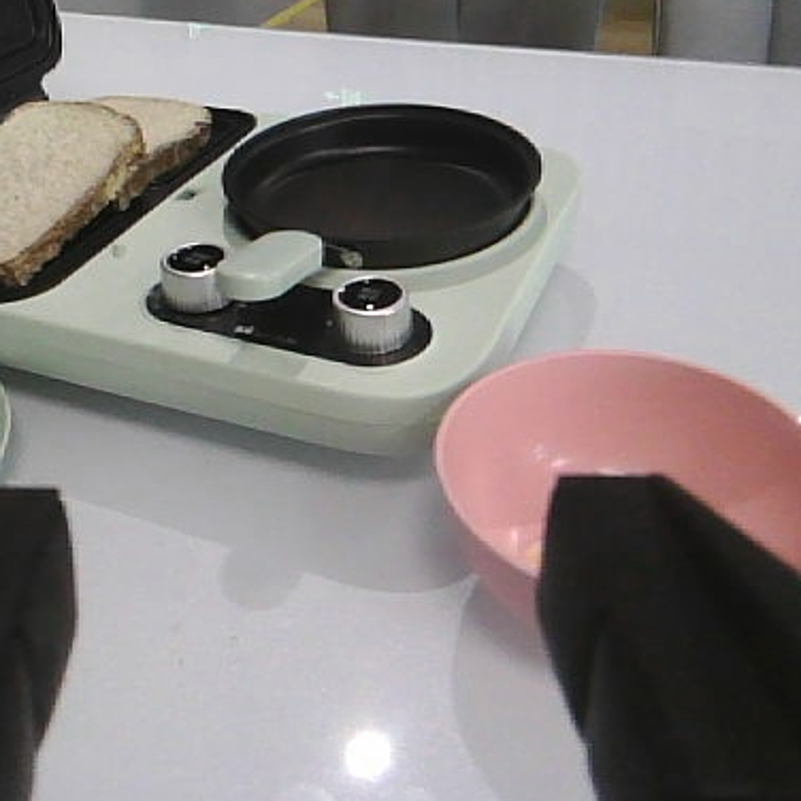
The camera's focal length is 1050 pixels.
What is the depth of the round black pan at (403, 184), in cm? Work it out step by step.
Physical size ~ 15.7 cm
Edge pixels: (224, 186), (535, 186)
Size in the image = 535 - 224 = 311 px
Distance from the camera = focal length * physical size / size in the image = 1050 * 15.7 / 311 = 53.0 cm
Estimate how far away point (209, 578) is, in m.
0.409
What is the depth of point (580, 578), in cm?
9.5
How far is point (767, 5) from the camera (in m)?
1.209
